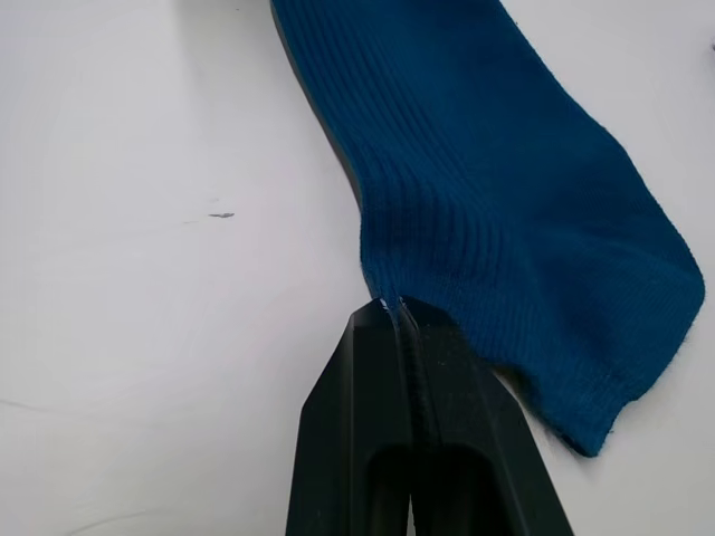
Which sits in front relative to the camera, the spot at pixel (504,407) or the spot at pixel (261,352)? Weighing the spot at pixel (504,407) against the spot at pixel (261,352) for camera distance, the nearer is the spot at pixel (504,407).
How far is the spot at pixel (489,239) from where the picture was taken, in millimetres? From the viewpoint of this photo, the spot at pixel (489,239) is 109 mm away.
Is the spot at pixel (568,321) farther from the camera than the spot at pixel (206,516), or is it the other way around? Measured from the camera, the farther of the spot at pixel (568,321) and the spot at pixel (206,516) is the spot at pixel (568,321).
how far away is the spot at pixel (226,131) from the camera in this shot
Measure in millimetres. The camera sees the spot at pixel (226,131) at a depth of 121 mm.
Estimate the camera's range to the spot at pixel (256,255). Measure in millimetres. The spot at pixel (256,255) has a depth from the camera of 105 mm.
